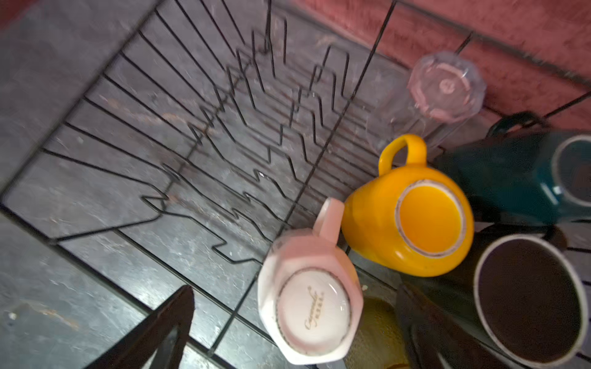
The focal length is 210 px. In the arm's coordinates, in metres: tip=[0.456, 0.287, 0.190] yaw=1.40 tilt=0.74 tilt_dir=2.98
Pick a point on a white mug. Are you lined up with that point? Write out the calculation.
White mug: pixel (310, 296)
Spot straight below the gripper: (290, 282)
Offset right in the image ≈ 0.012 m
Offset up in the image ≈ -0.007 m
Image right, in the arm's axes = (cos(yaw), sin(yaw)) = (cos(1.40), sin(1.40)) = (0.170, 0.985)
Image up, in the arm's axes = (-sin(yaw), cos(yaw)) = (-0.985, 0.170)
Move = offset right · image right + offset up · image up = 0.012 · (0.170, 0.985) + (-0.007) · (-0.985, 0.170) = (0.009, 0.011) m
New position = tip + move = (0.456, 0.287) + (0.009, 0.011) = (0.465, 0.298) m
Length of the move = √(0.009² + 0.011²) = 0.014 m
Lined up (within 0.02 m)? 0.014 < 0.02, so yes
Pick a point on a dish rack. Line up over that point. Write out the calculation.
Dish rack: pixel (202, 149)
Spot straight below the gripper: (290, 282)
Offset right in the image ≈ -0.124 m
Offset up in the image ≈ 0.139 m
Image right, in the arm's axes = (cos(yaw), sin(yaw)) = (cos(1.40), sin(1.40)) = (0.170, 0.985)
Image up, in the arm's axes = (-sin(yaw), cos(yaw)) = (-0.985, 0.170)
Move = offset right · image right + offset up · image up = -0.124 · (0.170, 0.985) + 0.139 · (-0.985, 0.170) = (-0.158, -0.099) m
New position = tip + move = (0.456, 0.287) + (-0.158, -0.099) = (0.298, 0.188) m
Length of the move = √((-0.158)² + (-0.099)²) = 0.186 m
Lined up before the move (within 0.02 m)? 0.186 ≥ 0.02, so no
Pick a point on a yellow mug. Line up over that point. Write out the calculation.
Yellow mug: pixel (407, 224)
Spot straight below the gripper: (290, 282)
Offset right in the image ≈ 0.083 m
Offset up in the image ≈ 0.034 m
Image right, in the arm's axes = (cos(yaw), sin(yaw)) = (cos(1.40), sin(1.40)) = (0.170, 0.985)
Image up, in the arm's axes = (-sin(yaw), cos(yaw)) = (-0.985, 0.170)
Move = offset right · image right + offset up · image up = 0.083 · (0.170, 0.985) + 0.034 · (-0.985, 0.170) = (-0.019, 0.088) m
New position = tip + move = (0.456, 0.287) + (-0.019, 0.088) = (0.437, 0.375) m
Length of the move = √((-0.019)² + 0.088²) = 0.090 m
Lined up before the move (within 0.02 m)? 0.090 ≥ 0.02, so no
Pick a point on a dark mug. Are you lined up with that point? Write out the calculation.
Dark mug: pixel (522, 173)
Spot straight below the gripper: (290, 282)
Offset right in the image ≈ 0.173 m
Offset up in the image ≈ 0.068 m
Image right, in the arm's axes = (cos(yaw), sin(yaw)) = (cos(1.40), sin(1.40)) = (0.170, 0.985)
Image up, in the arm's axes = (-sin(yaw), cos(yaw)) = (-0.985, 0.170)
Move = offset right · image right + offset up · image up = 0.173 · (0.170, 0.985) + 0.068 · (-0.985, 0.170) = (-0.038, 0.182) m
New position = tip + move = (0.456, 0.287) + (-0.038, 0.182) = (0.418, 0.469) m
Length of the move = √((-0.038)² + 0.182²) = 0.186 m
Lined up (within 0.02 m)? 0.186 ≥ 0.02, so no
